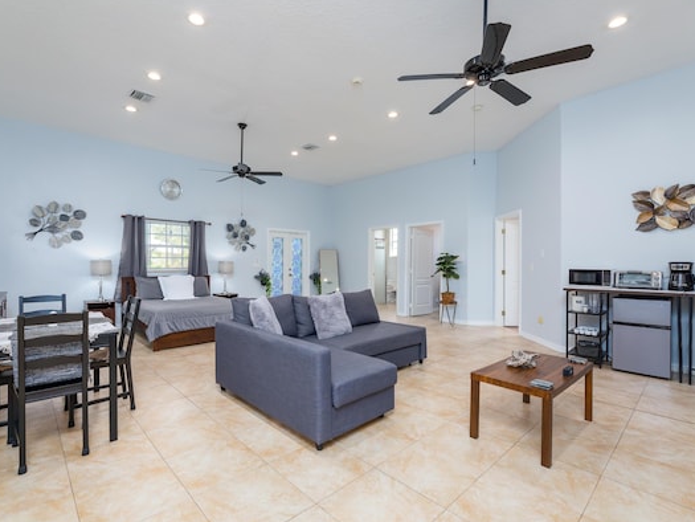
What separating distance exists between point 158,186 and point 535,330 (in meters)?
6.98

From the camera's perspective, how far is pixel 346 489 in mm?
1990

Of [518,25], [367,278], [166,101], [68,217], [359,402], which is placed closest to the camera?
[359,402]

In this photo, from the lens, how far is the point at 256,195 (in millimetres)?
8109

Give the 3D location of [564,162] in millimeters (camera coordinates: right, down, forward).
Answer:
(2839, -1296, 5000)

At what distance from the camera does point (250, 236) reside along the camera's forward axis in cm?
800

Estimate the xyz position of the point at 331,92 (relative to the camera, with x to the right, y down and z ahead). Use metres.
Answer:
(-0.22, -2.07, 4.46)

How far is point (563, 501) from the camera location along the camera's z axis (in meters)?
1.97

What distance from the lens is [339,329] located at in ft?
12.8

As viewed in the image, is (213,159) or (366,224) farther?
(366,224)

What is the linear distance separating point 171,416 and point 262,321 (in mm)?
1068

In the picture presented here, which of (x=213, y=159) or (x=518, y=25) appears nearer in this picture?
(x=518, y=25)

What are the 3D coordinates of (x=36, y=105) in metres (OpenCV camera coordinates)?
(-4.22, -2.10, 4.59)

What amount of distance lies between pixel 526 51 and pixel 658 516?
381cm

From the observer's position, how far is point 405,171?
827cm

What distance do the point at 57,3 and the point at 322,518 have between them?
4150 millimetres

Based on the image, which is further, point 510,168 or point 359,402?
point 510,168

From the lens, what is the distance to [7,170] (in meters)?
5.03

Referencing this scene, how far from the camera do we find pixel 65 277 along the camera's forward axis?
217 inches

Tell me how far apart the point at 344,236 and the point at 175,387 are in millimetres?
6619

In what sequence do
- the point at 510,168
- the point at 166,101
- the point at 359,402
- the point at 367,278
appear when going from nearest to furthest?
the point at 359,402 < the point at 166,101 < the point at 510,168 < the point at 367,278

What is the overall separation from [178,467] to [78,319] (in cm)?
111

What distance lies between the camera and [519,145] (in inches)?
245
